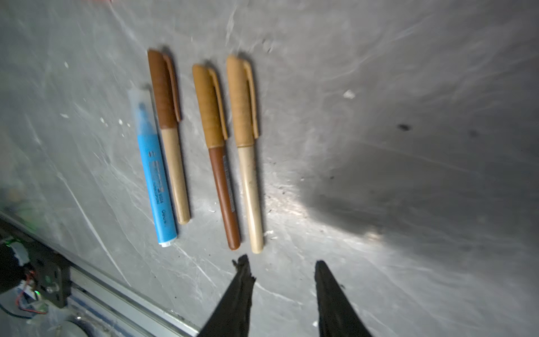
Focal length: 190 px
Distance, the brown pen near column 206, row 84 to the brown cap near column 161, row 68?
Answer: Somewhere around 45 mm.
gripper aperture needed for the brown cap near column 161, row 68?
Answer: 18 mm
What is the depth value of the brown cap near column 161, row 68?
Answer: It's roughly 150 mm from the lens.
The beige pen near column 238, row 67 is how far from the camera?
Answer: The beige pen near column 238, row 67 sits about 130 mm away.
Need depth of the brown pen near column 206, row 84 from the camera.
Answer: 139 mm or so.
